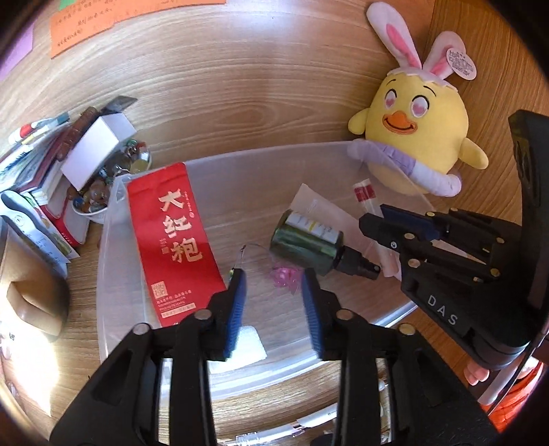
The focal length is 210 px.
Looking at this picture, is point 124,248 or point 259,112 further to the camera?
point 259,112

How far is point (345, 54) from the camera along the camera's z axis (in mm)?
203

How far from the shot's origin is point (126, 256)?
11.9 cm

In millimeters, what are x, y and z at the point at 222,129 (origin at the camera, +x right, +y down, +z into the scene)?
(-67, -118, 247)

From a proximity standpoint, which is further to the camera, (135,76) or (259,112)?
(259,112)

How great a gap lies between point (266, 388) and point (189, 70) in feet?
1.013

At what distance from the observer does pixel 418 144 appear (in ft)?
0.613

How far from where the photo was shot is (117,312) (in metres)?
0.087

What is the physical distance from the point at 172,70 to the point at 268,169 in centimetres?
15.9

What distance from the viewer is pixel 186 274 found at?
0.436 ft

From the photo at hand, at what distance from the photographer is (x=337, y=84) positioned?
0.241 m

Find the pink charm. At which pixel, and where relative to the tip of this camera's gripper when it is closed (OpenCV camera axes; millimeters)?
(286, 276), offset (10, 11, 41)

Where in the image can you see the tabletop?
(20, 357)

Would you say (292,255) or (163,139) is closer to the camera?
(292,255)

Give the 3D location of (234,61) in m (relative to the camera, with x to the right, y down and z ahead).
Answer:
(-0.044, -0.180, 0.184)

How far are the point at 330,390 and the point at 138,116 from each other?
334mm

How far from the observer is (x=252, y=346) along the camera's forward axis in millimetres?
109

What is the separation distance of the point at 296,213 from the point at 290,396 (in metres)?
0.149

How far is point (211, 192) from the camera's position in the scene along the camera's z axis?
0.182 metres
